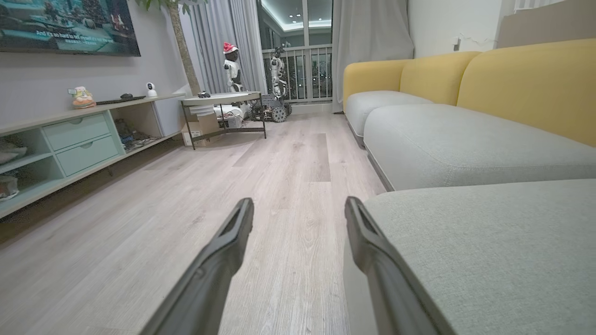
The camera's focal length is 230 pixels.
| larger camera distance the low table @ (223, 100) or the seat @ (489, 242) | low table |
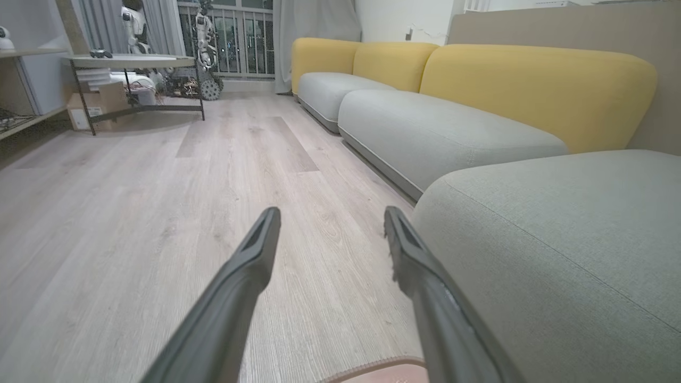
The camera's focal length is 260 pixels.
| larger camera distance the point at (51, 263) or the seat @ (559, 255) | point at (51, 263) |
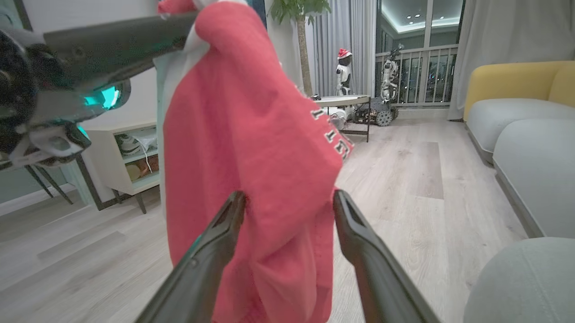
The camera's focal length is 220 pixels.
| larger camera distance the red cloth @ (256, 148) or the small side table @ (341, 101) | small side table |
